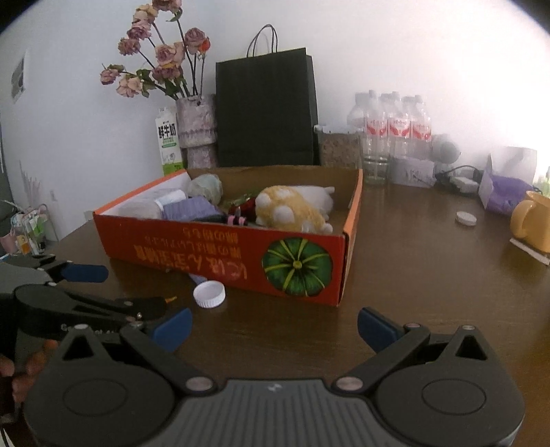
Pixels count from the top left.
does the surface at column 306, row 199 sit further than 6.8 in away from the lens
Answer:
yes
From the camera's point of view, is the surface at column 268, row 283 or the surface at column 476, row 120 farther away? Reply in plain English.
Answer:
Of the surface at column 476, row 120 and the surface at column 268, row 283, the one with the larger depth is the surface at column 476, row 120.
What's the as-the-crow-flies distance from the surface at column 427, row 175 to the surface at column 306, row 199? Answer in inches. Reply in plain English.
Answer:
The Euclidean distance from the surface at column 427, row 175 to the surface at column 306, row 199 measures 14.6 in.
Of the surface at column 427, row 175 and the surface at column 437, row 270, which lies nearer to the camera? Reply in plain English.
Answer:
Between the surface at column 437, row 270 and the surface at column 427, row 175, the nearer to the camera turns out to be the surface at column 437, row 270.
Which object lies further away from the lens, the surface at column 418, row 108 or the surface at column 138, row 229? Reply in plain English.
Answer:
Between the surface at column 418, row 108 and the surface at column 138, row 229, the more distant from the lens is the surface at column 418, row 108.
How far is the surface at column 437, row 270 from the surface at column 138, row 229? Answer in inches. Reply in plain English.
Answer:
The Euclidean distance from the surface at column 437, row 270 to the surface at column 138, row 229 measures 13.5 in.
